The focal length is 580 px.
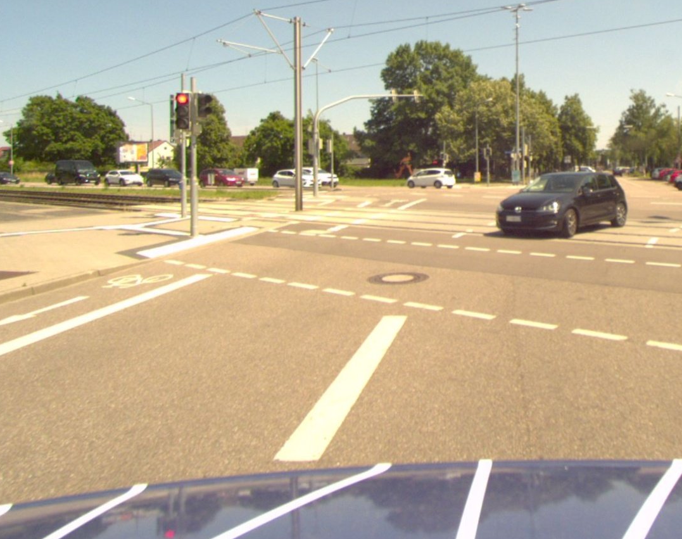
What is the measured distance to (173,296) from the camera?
877 centimetres

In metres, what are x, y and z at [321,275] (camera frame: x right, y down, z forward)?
(-0.19, 0.06, 9.50)

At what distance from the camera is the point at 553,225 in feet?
39.1

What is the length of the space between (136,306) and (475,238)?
7.46 m

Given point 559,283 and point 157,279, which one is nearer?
point 559,283

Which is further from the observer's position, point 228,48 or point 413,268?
point 228,48

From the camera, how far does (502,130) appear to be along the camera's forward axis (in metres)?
57.8

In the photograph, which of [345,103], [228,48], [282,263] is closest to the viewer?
[282,263]

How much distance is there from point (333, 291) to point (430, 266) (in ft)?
7.12

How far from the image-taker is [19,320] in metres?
7.97

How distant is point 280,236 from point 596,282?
8886mm

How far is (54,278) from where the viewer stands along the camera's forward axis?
33.0 feet

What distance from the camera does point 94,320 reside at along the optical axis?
25.3 ft

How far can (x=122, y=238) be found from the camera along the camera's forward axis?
15136 millimetres

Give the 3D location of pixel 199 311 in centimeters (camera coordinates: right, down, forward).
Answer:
(-155, 44, 777)

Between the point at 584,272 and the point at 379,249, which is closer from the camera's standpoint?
the point at 584,272

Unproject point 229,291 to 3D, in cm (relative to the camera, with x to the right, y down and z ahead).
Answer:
(-140, 24, 885)

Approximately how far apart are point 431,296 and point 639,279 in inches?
121

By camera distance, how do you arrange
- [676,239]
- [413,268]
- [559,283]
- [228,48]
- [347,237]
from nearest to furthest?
1. [559,283]
2. [413,268]
3. [676,239]
4. [347,237]
5. [228,48]

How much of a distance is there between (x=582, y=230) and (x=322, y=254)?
576 centimetres

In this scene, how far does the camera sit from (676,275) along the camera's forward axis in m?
7.87

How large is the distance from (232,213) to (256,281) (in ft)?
48.4

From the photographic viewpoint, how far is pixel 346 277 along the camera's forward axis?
9.34 m
